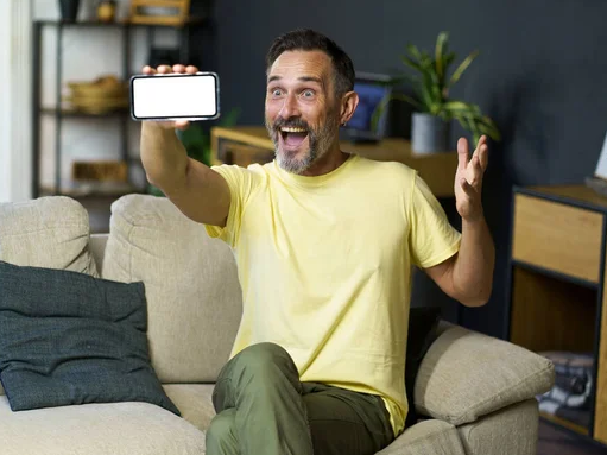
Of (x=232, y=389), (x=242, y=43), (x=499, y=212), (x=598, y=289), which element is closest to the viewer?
(x=232, y=389)

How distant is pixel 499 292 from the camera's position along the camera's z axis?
4.46 metres

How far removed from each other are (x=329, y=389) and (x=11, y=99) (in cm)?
474

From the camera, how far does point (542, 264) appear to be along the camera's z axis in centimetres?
360

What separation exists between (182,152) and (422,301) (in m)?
2.17

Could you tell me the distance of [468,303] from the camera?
260 cm

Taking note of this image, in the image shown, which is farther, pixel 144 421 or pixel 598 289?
pixel 598 289

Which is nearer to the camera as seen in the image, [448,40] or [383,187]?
[383,187]

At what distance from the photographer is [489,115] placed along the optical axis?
14.6 ft

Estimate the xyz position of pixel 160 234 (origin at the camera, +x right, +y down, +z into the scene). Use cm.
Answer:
(-38, 2, 296)

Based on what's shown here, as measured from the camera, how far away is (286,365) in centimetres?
226

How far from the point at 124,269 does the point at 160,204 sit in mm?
217

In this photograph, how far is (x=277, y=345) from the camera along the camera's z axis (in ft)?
7.64

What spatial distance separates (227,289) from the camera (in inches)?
117

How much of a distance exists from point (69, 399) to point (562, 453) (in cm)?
181

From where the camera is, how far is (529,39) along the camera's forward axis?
13.9 feet

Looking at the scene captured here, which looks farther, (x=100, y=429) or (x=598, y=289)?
(x=598, y=289)

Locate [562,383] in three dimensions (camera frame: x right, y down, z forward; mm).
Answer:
(861, 518, 3687)

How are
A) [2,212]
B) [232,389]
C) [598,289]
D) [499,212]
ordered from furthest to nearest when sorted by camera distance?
[499,212]
[598,289]
[2,212]
[232,389]

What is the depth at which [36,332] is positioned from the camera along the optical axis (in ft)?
8.88

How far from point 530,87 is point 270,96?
1971mm

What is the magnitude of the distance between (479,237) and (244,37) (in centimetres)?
417

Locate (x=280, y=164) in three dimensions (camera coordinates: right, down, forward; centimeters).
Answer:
(-5, -14, 250)
